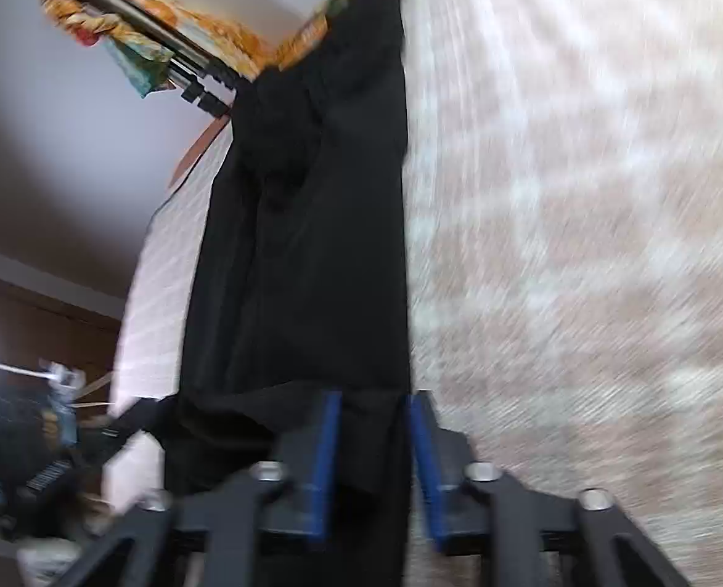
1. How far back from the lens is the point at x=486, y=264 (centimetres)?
Around 13.0 centimeters.
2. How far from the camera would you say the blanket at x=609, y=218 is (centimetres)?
Looks like 10.4 centimeters.
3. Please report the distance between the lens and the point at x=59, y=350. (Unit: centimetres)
116.4 centimeters or so.
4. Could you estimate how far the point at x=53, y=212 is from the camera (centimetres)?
Maybe 79.7 centimeters.
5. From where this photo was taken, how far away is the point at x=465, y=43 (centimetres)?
It's about 17.7 centimeters away.
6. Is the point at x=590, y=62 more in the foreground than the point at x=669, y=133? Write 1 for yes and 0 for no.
0
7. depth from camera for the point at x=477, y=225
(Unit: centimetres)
13.7 centimeters from the camera.
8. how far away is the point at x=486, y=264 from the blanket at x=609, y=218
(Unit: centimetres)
About 4.7 centimeters.
